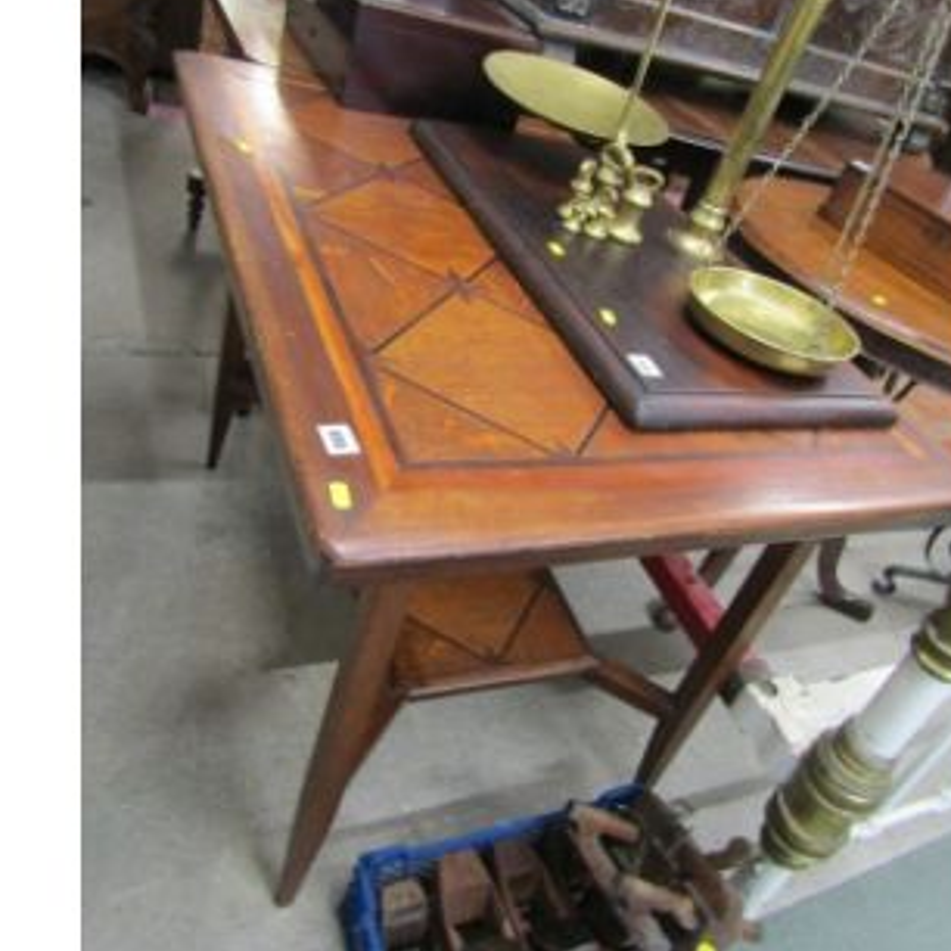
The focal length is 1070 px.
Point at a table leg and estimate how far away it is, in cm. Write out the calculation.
Position in the image: (346, 728)
Endpoints: (284, 905), (399, 585)
Apparent span = √((399 − 284)² + (905 − 585)²) = 340 px
Real span ≈ 50.0 cm
Depth = focal length × real span / apparent span = 1070 × 50.0 / 340 = 157.4 cm
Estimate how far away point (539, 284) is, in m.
1.569
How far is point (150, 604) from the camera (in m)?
2.340
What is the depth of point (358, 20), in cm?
197.2
